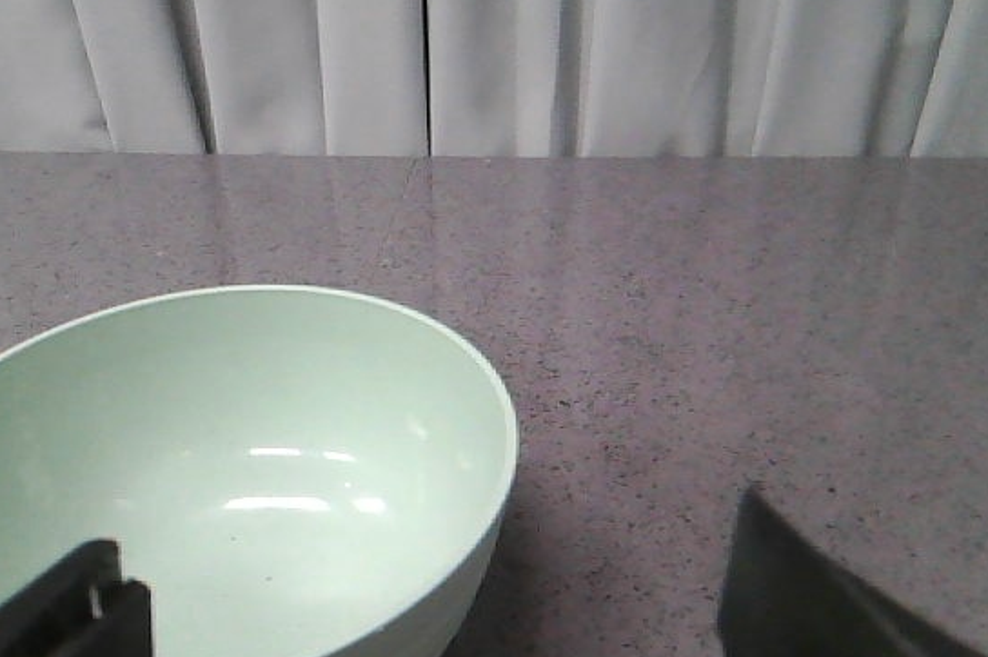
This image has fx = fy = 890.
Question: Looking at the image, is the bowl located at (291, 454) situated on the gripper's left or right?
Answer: For alignment with the bowl located at (291, 454), the direction of travel is left.

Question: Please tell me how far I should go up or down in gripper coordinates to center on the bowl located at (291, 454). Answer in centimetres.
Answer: The TCP, moving up or down in gripper coordinates to center on the bowl located at (291, 454), needs to go 10.4 cm down.

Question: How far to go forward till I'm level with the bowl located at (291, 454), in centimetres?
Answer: Measured along the approach axis, the fingertips are short of the bowl located at (291, 454) by 24.2 cm.

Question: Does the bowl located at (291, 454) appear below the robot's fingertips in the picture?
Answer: No.

